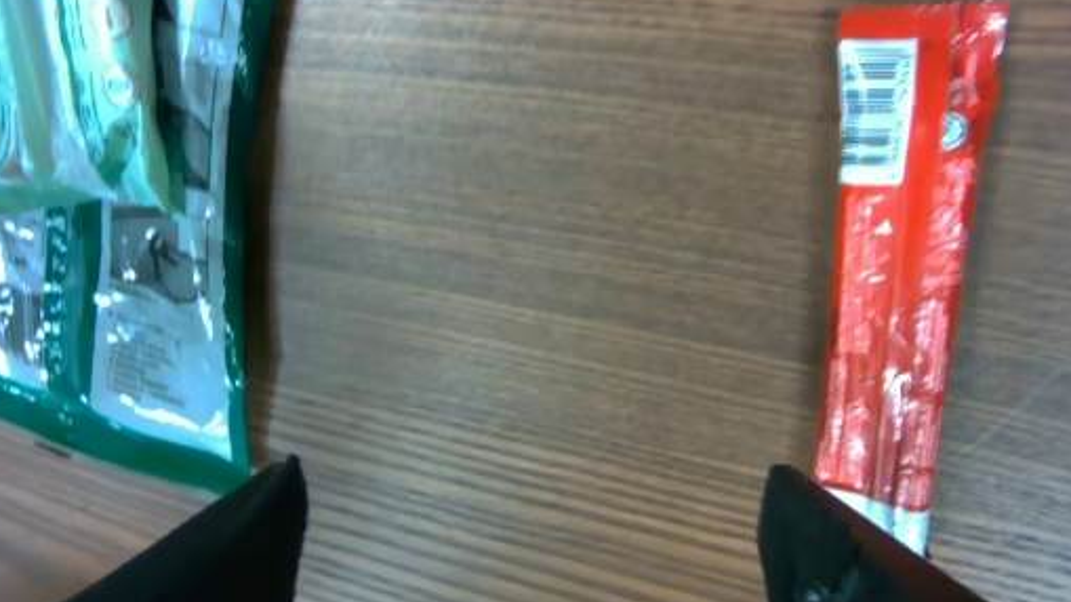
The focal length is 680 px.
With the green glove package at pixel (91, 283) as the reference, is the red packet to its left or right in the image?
right
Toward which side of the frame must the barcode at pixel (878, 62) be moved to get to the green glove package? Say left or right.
left
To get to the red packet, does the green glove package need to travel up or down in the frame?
up
